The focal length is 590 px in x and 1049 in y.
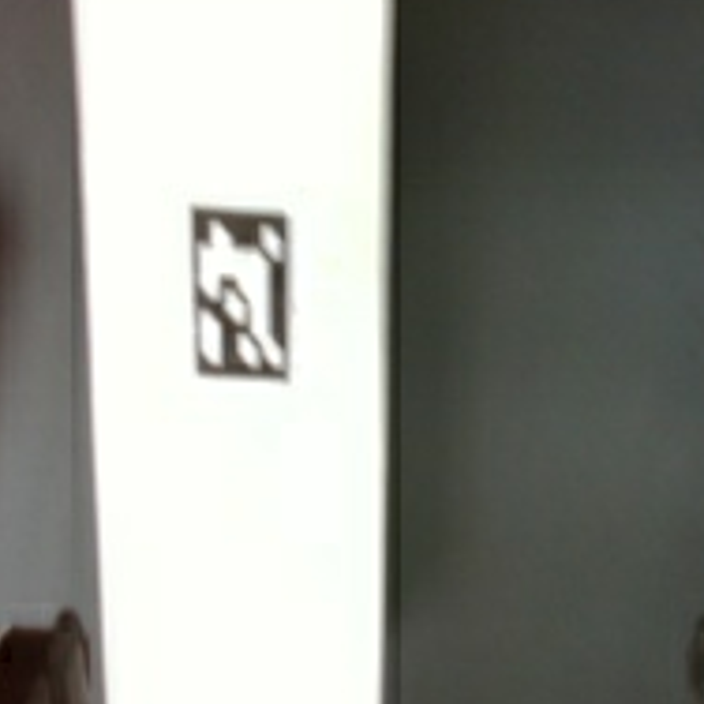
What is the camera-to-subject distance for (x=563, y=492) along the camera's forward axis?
0.529 feet

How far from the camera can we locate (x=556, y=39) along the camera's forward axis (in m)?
0.145

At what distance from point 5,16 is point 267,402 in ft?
0.268

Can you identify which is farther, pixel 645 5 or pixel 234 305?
pixel 645 5

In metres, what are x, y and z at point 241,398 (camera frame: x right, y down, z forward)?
(-0.023, 0.005, 0.121)

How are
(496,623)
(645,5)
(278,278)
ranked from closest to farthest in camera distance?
(278,278)
(645,5)
(496,623)

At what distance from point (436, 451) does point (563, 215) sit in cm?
4.7

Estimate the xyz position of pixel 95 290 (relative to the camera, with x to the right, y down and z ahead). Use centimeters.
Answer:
(-5.1, -0.7, 11.7)

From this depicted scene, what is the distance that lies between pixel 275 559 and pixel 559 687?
9.1 centimetres

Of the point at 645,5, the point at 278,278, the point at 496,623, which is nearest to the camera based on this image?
the point at 278,278

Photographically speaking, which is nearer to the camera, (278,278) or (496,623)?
(278,278)

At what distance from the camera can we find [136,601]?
0.125 m

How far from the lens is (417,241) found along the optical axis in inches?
5.89

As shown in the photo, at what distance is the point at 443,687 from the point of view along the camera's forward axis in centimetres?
16.7

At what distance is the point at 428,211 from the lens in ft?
0.488

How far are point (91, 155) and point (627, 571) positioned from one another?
14.7 cm

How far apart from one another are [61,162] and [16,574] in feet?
0.206

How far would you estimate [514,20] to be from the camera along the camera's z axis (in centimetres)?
14.4

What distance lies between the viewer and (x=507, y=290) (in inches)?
6.02

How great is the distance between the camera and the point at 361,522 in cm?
12.6

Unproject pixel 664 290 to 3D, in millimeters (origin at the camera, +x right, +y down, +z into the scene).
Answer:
(81, -9, 155)

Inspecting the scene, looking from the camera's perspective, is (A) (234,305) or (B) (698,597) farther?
(B) (698,597)

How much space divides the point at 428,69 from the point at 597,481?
0.077 m
